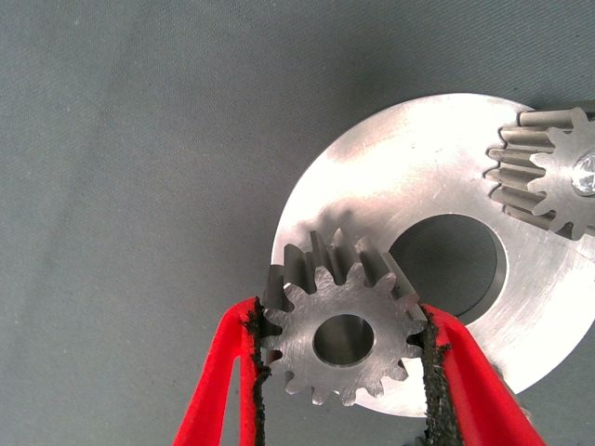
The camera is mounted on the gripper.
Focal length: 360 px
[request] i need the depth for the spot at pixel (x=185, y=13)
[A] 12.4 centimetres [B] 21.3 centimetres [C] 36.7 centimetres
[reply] A
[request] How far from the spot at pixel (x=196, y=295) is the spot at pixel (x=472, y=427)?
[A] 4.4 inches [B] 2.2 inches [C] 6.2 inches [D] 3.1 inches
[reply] A
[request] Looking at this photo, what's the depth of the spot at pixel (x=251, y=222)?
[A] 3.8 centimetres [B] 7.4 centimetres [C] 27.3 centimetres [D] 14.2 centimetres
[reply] D
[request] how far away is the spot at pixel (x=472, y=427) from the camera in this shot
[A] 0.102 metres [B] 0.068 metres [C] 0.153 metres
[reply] B
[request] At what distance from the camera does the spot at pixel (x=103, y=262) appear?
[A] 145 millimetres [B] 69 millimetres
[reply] A
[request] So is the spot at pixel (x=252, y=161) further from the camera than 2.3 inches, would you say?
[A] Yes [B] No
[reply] A
